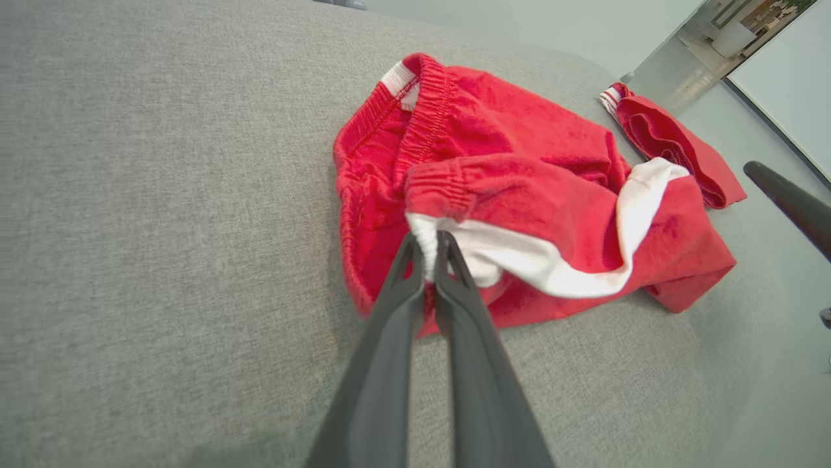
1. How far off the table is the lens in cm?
roughly 14.2 cm
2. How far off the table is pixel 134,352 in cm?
roughly 0.0 cm
